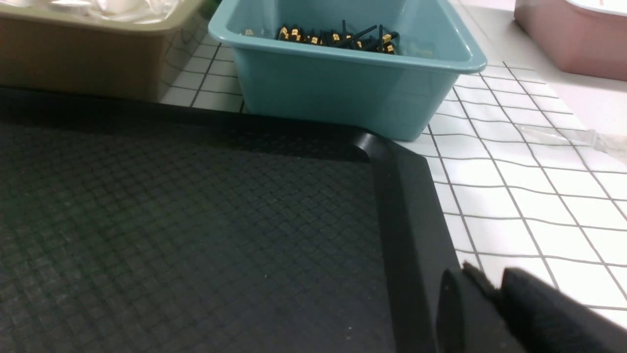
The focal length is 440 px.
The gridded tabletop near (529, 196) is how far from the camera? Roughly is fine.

around 38 centimetres

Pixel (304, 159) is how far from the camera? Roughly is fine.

around 38 centimetres

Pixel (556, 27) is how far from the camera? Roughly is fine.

around 66 centimetres

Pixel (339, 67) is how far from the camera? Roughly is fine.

around 37 centimetres

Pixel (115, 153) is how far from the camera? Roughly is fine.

around 36 centimetres

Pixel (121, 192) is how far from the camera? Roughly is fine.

around 33 centimetres

